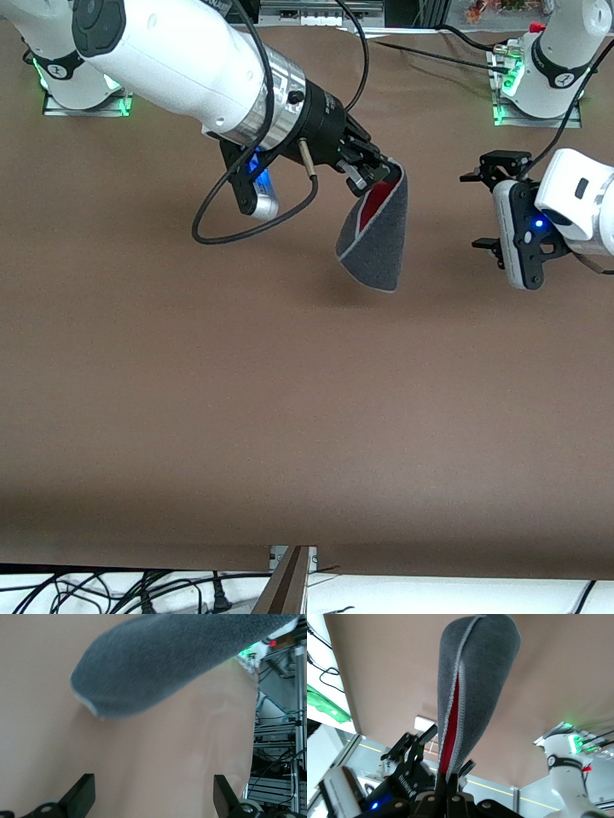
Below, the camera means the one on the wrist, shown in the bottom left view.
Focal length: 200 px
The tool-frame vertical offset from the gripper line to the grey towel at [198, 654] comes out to 11 cm up.
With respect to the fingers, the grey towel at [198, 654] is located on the right.
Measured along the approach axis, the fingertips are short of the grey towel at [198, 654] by 5 cm.
